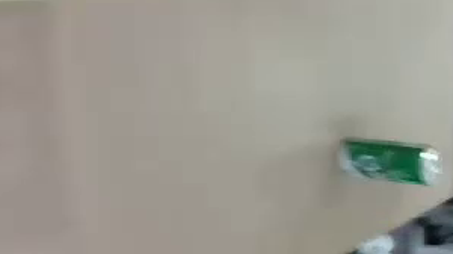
- Need to know how long the can is before moving on. (in millimeters) No need to be exact. Tell me briefly.
- Best guess, 136 mm.
- Planning a pinch grasp on the can: how wide is it? (in millimeters) No need to be exact. Answer in a sentence.
- I'd put it at 48 mm.
- The can is how far from the camera? (in millimeters) No need to be exact. Tell me briefly.
- Approximately 673 mm.
